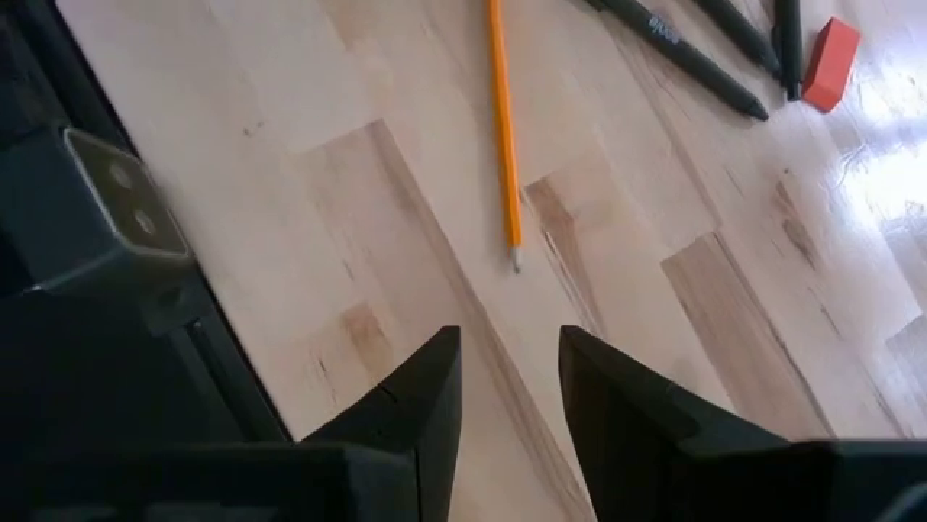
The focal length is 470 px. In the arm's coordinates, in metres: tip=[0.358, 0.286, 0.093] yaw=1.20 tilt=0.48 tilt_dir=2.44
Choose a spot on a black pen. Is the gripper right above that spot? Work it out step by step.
Black pen: at (642, 21)
Spot straight below the gripper: (460, 325)
Error right in the image ~ 0.089 m
Error up in the image ~ 0.147 m
Image right, in the arm's axes = (cos(yaw), sin(yaw)) = (cos(1.20), sin(1.20)) = (0.362, 0.932)
Image up, in the arm's axes = (-sin(yaw), cos(yaw)) = (-0.932, 0.362)
Move = error right * image right + error up * image up = 0.089 * (0.362, 0.932) + 0.147 * (-0.932, 0.362) = (-0.105, 0.136) m
Goal = tip + move = (0.358, 0.286) + (-0.105, 0.136) = (0.253, 0.422) m
Length of the move = sqrt((-0.105)**2 + 0.136**2) = 0.172 m
Lined up (within 0.02 m)? 0.172 >= 0.02, so no
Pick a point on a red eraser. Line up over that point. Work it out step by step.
Red eraser: at (837, 41)
Spot straight below the gripper: (460, 325)
Error right in the image ~ 0.208 m
Error up in the image ~ 0.152 m
Image right, in the arm's axes = (cos(yaw), sin(yaw)) = (cos(1.20), sin(1.20)) = (0.362, 0.932)
Image up, in the arm's axes = (-sin(yaw), cos(yaw)) = (-0.932, 0.362)
Move = error right * image right + error up * image up = 0.208 * (0.362, 0.932) + 0.152 * (-0.932, 0.362) = (-0.066, 0.249) m
Goal = tip + move = (0.358, 0.286) + (-0.066, 0.249) = (0.292, 0.535) m
Length of the move = sqrt((-0.066)**2 + 0.249**2) = 0.258 m
Lined up already (within 0.02 m)? 0.258 >= 0.02, so no
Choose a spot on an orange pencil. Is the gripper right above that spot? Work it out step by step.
Orange pencil: at (497, 42)
Spot straight below the gripper: (460, 325)
Error right in the image ~ 0.016 m
Error up in the image ~ 0.129 m
Image right, in the arm's axes = (cos(yaw), sin(yaw)) = (cos(1.20), sin(1.20)) = (0.362, 0.932)
Image up, in the arm's axes = (-sin(yaw), cos(yaw)) = (-0.932, 0.362)
Move = error right * image right + error up * image up = 0.016 * (0.362, 0.932) + 0.129 * (-0.932, 0.362) = (-0.114, 0.062) m
Goal = tip + move = (0.358, 0.286) + (-0.114, 0.062) = (0.244, 0.348) m
Length of the move = sqrt((-0.114)**2 + 0.062**2) = 0.130 m
Lined up (within 0.02 m)? 0.130 >= 0.02, so no
